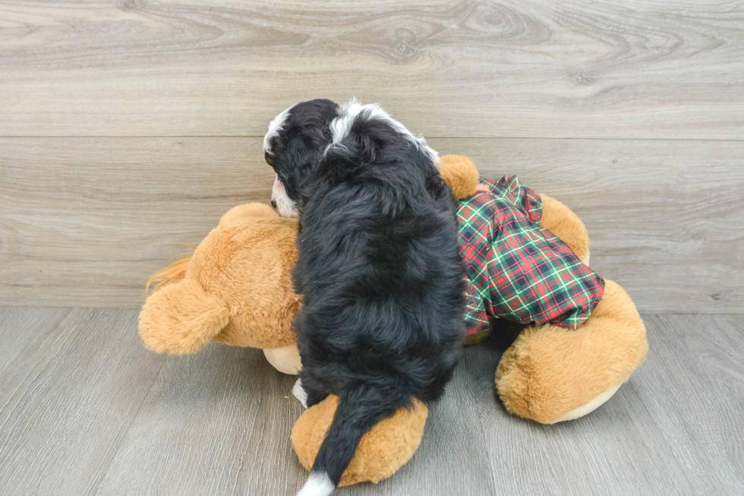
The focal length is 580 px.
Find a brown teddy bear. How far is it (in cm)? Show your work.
Position in the image: (493, 247)
Endpoints: (147, 304), (637, 315)
Size in the image = √((637 − 147)² + (315 − 304)²) = 490 px
Physical size ≈ 53.6 cm
Depth = focal length × physical size / size in the image = 580 × 53.6 / 490 = 63.4 cm
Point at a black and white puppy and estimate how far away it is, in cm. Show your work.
Position in the image: (367, 266)
Endpoints: (333, 488), (351, 102)
Size in the image = √((351 − 333)² + (488 − 102)²) = 386 px
Physical size ≈ 36.9 cm
Depth = focal length × physical size / size in the image = 580 × 36.9 / 386 = 55.4 cm
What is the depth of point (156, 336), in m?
0.589
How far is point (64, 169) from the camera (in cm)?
79.0
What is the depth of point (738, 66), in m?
0.714
